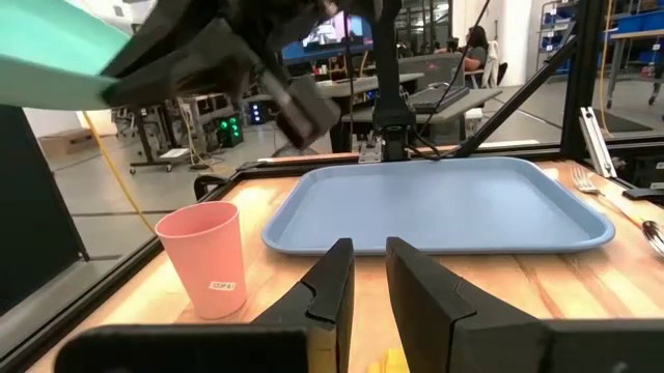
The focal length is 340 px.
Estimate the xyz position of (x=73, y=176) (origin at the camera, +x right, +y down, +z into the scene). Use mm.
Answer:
(-3579, -196, 4547)

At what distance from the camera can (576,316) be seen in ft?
1.014

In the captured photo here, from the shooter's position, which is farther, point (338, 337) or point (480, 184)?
point (480, 184)

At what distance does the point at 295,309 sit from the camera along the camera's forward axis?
0.206 feet

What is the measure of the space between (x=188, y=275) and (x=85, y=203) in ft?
13.101

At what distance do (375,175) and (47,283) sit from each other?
2.460m

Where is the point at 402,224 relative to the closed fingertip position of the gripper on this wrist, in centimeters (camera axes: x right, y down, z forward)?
(9.2, 3.2, 40.0)

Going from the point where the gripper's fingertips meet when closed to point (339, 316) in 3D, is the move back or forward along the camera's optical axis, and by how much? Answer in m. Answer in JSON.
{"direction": "back", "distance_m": 0.046}

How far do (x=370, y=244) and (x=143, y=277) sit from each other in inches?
12.45

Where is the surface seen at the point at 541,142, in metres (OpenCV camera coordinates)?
(0.478, -0.113, 0.773)

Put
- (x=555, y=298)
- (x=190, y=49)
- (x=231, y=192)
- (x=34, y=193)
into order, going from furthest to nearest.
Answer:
(x=34, y=193) → (x=231, y=192) → (x=555, y=298) → (x=190, y=49)

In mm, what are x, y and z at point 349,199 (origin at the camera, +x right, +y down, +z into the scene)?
(26, 16, 619)

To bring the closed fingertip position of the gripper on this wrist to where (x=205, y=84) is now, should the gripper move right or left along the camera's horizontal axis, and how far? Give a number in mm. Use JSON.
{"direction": "left", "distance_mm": 88}

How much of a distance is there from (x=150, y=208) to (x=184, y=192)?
0.389 m

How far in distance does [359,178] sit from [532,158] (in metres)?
0.373

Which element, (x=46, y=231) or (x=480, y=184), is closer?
(x=480, y=184)

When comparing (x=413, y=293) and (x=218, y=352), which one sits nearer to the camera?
(x=218, y=352)

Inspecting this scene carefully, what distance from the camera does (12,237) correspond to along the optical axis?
1.966 meters

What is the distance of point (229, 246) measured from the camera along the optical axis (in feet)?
1.111

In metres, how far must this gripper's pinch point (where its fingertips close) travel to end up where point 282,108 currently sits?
0.117

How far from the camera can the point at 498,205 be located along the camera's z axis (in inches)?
20.75

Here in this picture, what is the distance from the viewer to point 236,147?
478.5 cm

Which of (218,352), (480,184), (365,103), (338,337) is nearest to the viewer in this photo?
(218,352)

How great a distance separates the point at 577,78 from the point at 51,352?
2.983ft

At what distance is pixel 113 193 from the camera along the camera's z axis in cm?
371.3

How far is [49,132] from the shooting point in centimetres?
455.7

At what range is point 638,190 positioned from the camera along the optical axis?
52.6 cm
